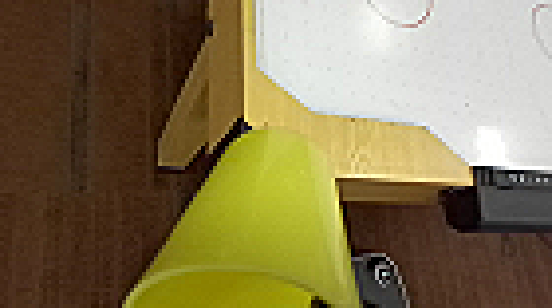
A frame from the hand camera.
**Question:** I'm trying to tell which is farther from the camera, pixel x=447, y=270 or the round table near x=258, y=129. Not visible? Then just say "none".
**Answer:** none

**Question:** Locate the gaming table and estimate the distance from the camera (mm). Not visible? Then just say "none".
**Answer:** x=345, y=152, 343 mm

